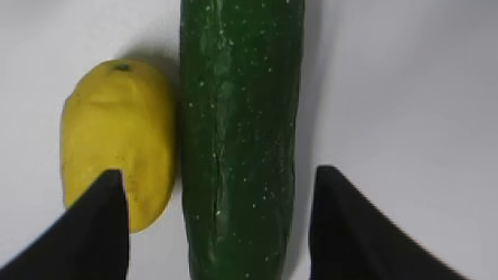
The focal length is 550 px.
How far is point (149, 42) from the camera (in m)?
0.229
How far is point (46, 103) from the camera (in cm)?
24.4
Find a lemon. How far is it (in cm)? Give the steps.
Pixel: (119, 146)
Edge pixels: (60, 145), (175, 145)
Span in pixels = 175 − 60 = 115 px
Physical span ≈ 4.0 cm
Depth = focal length × physical span ÷ span in pixels = 550 × 4.0 ÷ 115 = 19.1 cm
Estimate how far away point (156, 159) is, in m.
0.193
